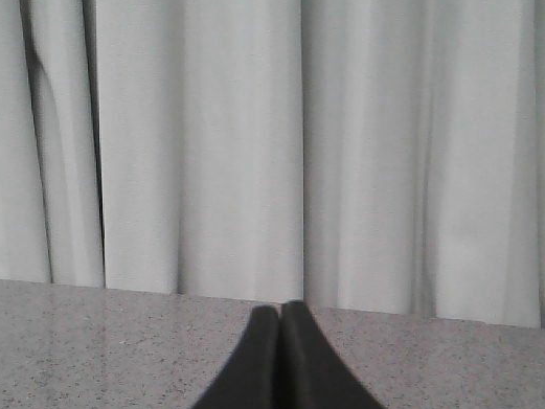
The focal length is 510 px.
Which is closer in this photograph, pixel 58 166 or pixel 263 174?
pixel 263 174

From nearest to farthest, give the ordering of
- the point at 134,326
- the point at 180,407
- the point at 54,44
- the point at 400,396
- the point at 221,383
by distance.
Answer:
the point at 221,383 < the point at 180,407 < the point at 400,396 < the point at 134,326 < the point at 54,44

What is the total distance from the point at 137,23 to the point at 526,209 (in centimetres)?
51.4

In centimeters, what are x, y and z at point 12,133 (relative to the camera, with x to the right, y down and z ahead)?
(-32.8, -9.0, 65.7)

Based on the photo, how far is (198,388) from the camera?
472 mm

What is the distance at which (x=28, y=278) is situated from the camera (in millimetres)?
703

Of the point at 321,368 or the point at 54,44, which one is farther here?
the point at 54,44

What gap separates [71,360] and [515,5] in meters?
0.60

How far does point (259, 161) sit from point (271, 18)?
16.7 centimetres

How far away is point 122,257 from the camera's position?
0.68 metres

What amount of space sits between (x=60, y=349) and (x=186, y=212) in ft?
0.76

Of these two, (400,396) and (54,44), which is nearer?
(400,396)

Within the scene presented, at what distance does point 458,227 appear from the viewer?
0.63m

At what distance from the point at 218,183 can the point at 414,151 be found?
0.837 ft

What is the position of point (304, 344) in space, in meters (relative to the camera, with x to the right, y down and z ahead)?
(0.006, 0.025, 0.092)

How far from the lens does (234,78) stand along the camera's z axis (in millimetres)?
641

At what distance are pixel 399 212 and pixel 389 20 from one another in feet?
0.75

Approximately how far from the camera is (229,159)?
2.183 feet

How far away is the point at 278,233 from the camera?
64.7 cm

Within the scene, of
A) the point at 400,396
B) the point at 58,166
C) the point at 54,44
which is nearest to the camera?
the point at 400,396

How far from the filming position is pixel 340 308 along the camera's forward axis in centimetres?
66.2

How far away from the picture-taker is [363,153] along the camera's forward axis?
0.62 metres

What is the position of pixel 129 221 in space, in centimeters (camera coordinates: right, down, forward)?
(-18.5, 2.2, 66.5)
